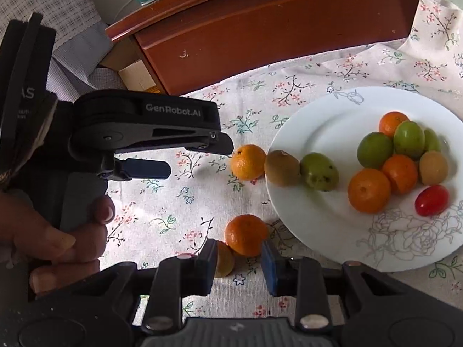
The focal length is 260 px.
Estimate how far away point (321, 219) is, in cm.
18.8
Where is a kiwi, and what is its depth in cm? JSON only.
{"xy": [433, 168], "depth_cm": 15.9}
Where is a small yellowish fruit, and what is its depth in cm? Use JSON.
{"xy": [224, 259], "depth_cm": 18.6}
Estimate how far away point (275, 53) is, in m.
0.349
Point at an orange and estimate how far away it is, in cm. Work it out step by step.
Pixel: (248, 161)
Edge pixels: (247, 180), (248, 144)
Span in the image = √((248 - 247)² + (180 - 144)²) = 36 px
Physical span ≈ 3.3 cm
Distance from the camera = focal length · physical span / span in the image = 260 · 3.3 / 36 = 23.8 cm
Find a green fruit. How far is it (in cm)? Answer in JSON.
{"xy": [318, 172], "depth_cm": 19.3}
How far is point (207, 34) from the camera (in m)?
0.332
